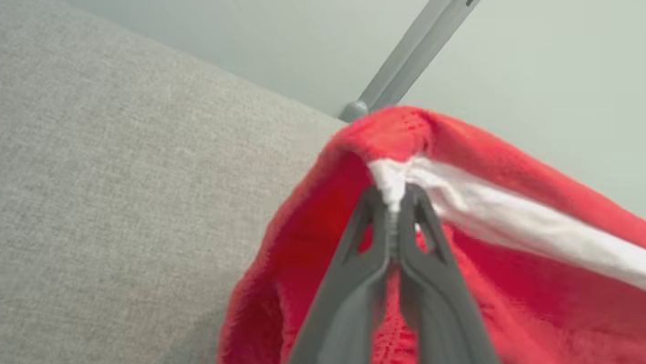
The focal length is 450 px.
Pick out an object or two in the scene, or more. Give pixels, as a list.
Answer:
- garment (560, 315)

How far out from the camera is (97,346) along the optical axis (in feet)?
0.59

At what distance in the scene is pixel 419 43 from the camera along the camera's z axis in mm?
650

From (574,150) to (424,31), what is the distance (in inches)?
16.91

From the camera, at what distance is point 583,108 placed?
0.75 metres

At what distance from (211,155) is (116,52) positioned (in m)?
0.10

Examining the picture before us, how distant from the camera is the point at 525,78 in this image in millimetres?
704

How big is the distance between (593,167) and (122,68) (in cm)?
89.4

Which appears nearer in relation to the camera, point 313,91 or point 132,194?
point 132,194

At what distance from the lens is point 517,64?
68.4 cm

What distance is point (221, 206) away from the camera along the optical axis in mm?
255

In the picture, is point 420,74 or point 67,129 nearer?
point 67,129

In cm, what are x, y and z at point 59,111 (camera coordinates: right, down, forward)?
(-13.7, -3.7, 24.5)

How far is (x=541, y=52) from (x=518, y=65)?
0.04 m

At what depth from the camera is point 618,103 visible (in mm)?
749

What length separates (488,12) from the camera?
62.2 cm

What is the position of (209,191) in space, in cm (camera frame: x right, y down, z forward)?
(-6.3, 0.5, 25.8)

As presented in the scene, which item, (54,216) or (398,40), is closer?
(54,216)
